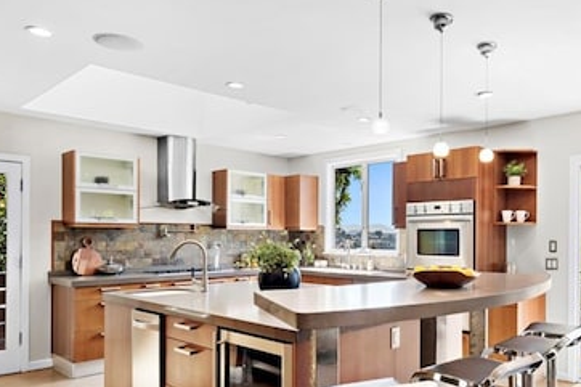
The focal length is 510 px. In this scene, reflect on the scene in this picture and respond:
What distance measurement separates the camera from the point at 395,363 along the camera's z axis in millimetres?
2555

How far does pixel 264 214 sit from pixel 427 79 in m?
3.72

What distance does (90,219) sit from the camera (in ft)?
18.6

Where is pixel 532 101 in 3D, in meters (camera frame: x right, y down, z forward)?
(2.08, -0.79, 4.24)

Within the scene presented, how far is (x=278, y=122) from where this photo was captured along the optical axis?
5634 mm

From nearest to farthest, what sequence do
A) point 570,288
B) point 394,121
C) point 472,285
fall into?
1. point 472,285
2. point 570,288
3. point 394,121

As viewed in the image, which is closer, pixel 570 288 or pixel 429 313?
pixel 429 313

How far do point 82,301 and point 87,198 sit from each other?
3.85ft

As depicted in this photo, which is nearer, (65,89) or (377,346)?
(377,346)

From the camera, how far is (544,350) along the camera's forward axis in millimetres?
2263

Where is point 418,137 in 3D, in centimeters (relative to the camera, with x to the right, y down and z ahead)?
(151, -65, 593)

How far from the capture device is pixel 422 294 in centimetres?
204

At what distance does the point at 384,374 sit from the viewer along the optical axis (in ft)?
8.17

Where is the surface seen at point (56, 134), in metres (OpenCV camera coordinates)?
(-2.34, -0.58, 5.73)

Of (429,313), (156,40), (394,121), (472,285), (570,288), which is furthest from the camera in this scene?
(394,121)

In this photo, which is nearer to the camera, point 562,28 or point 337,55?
point 562,28

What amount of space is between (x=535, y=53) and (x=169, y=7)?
7.21ft

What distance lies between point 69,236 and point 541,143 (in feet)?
16.1

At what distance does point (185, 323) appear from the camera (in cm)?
298

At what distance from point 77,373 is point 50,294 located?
94 cm

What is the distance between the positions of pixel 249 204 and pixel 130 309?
11.7 ft

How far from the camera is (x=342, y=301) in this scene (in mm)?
1819

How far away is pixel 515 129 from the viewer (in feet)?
16.3
